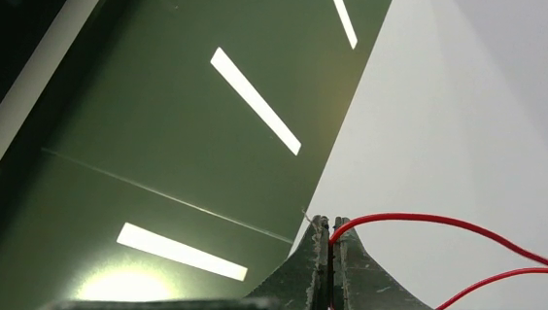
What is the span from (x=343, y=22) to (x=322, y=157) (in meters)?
0.367

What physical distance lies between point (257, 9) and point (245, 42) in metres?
0.110

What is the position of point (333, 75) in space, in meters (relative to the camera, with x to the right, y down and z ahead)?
(0.145, -0.190, 1.004)

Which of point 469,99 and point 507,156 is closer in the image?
point 507,156

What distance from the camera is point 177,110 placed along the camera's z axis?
1158mm

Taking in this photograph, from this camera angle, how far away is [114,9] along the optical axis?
1384 mm

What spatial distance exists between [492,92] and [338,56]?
41.2 centimetres

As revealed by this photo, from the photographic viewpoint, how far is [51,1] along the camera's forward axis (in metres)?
1.394

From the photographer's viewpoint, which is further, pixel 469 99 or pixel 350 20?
pixel 350 20

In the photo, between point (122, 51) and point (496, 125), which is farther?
point (122, 51)

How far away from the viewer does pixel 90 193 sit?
45.78 inches

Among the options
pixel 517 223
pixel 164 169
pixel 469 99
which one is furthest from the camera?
pixel 164 169

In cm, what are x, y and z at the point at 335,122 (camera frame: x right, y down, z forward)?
(14.3, -7.3, 95.3)

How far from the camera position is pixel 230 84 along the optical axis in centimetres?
112.2

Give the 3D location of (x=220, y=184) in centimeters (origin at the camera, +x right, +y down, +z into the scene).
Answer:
(-12.3, 7.0, 101.7)

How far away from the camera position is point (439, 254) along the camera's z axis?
2.061ft

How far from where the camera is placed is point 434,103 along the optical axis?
73.5 cm

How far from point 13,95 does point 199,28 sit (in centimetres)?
56.7

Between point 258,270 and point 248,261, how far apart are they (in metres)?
0.032

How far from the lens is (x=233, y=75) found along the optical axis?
1.132 meters

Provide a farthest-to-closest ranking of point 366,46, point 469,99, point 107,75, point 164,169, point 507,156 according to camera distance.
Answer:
point 107,75, point 164,169, point 366,46, point 469,99, point 507,156

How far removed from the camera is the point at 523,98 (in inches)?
26.48

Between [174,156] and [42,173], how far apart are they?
1.390ft
